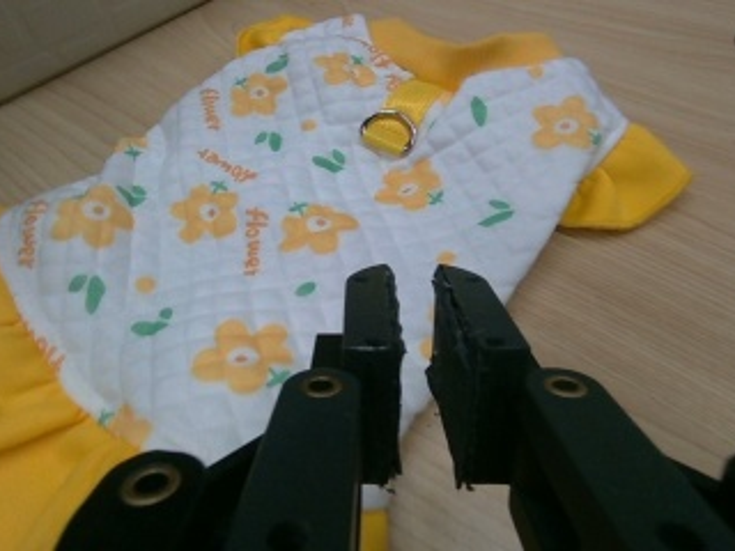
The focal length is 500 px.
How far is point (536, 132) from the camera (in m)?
0.205
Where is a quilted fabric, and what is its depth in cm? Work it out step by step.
Pixel: (178, 260)
Edges: (81, 404), (582, 66)
Size in the image = sqrt((582 - 81)^2 + (404 - 66)^2) = 604 px
Actual size: about 23.9 cm
Depth = focal length * actual size / size in the image = 500 * 23.9 / 604 = 19.8 cm
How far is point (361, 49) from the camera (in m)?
0.250
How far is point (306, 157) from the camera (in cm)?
21.9
